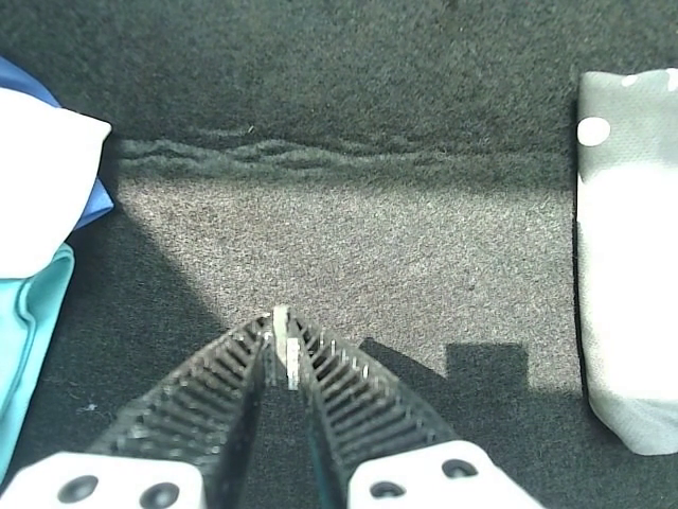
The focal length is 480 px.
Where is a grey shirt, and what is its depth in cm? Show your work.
Pixel: (630, 276)
Edges: (627, 75), (627, 446)
Span in pixels = 446 - 75 = 371 px
Real span ≈ 16.3 cm
Distance from the camera = focal length × real span / span in pixels = 480 × 16.3 / 371 = 21.1 cm
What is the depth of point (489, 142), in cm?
18.9
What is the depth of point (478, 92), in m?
0.185
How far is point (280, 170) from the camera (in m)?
0.192
